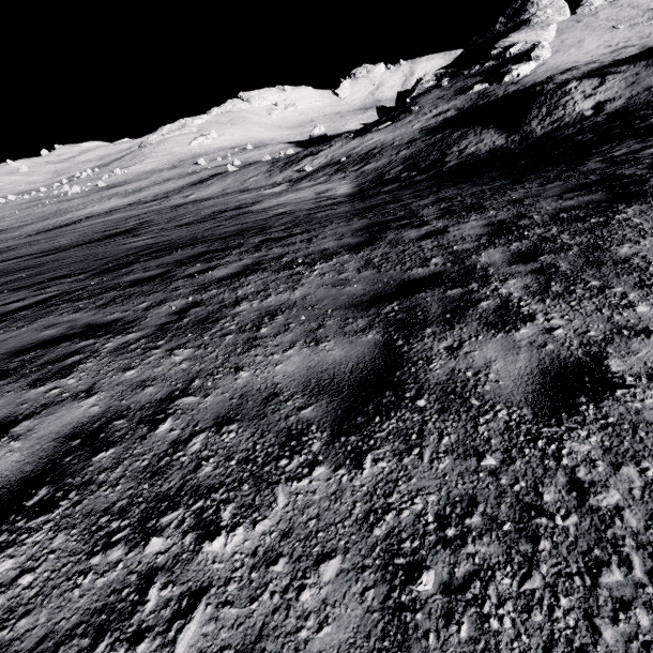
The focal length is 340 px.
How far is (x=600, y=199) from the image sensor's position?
5505 millimetres

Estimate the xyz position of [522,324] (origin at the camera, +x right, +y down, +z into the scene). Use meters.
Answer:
(1.48, -0.01, 2.56)

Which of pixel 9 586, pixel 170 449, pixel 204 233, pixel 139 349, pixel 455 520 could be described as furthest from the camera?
pixel 204 233

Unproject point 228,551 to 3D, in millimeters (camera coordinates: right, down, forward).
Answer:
(-420, 967, 1475)

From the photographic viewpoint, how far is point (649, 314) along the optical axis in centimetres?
236

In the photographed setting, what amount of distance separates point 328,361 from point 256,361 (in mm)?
629

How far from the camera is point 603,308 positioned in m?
2.54

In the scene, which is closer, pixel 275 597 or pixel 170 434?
pixel 275 597

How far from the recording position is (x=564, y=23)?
52.2 m

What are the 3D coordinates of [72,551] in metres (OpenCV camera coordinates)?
(-1.19, 1.05, 1.62)

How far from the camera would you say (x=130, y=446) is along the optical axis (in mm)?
2198

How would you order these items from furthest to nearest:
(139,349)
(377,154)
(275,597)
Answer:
(377,154)
(139,349)
(275,597)

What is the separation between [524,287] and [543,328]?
0.78 metres

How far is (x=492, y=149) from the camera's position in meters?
19.5

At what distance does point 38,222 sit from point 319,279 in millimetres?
63100

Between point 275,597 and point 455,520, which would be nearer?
point 275,597

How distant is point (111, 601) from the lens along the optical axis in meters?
1.39

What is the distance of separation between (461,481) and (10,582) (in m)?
2.06

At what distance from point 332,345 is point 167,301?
315 centimetres

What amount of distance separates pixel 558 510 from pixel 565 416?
563mm

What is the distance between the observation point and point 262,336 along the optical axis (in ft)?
10.7

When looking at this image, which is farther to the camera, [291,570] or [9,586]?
[9,586]

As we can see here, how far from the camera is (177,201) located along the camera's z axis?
40741 millimetres
